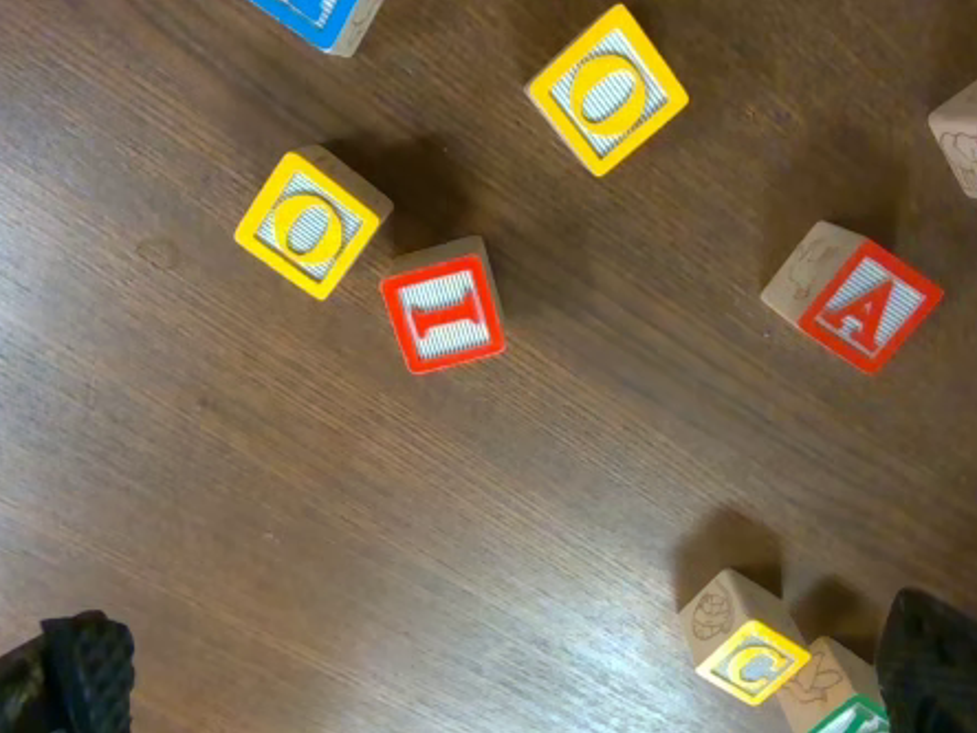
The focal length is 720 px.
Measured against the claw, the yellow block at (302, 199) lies left.
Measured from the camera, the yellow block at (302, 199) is 19.2 centimeters away.
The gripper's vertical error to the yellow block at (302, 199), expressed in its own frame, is 3.5 centimeters up.
